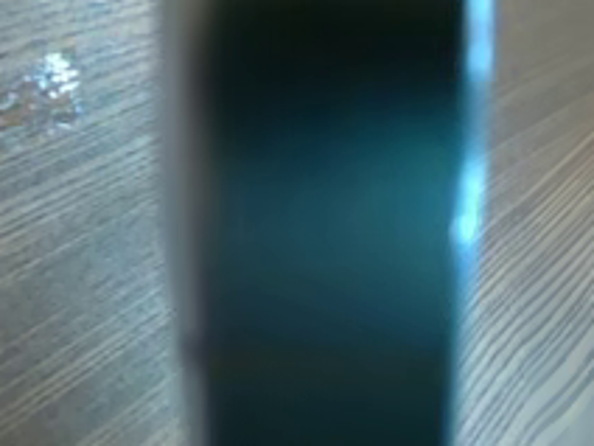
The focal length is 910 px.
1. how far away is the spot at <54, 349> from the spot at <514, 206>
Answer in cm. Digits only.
23.6
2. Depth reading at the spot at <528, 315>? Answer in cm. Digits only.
41.5
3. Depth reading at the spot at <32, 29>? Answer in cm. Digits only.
20.0
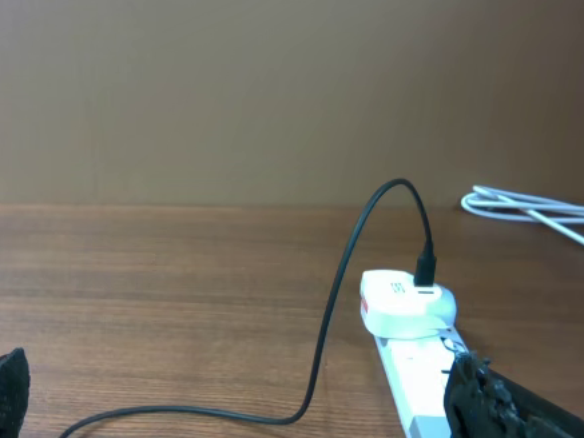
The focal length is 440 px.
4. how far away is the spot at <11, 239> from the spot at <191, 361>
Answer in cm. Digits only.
32.5
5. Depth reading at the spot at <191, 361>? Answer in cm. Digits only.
34.5
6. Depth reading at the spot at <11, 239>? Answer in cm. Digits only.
50.2
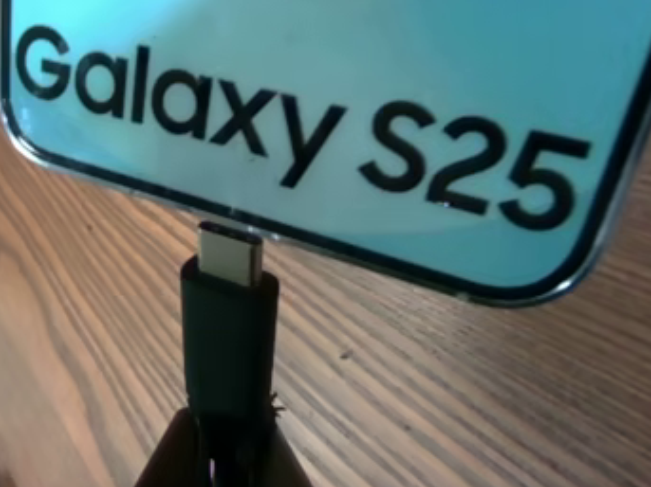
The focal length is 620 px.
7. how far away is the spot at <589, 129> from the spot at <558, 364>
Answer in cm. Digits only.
11.8
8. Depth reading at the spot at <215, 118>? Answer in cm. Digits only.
6.2
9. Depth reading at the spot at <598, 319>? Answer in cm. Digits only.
15.6
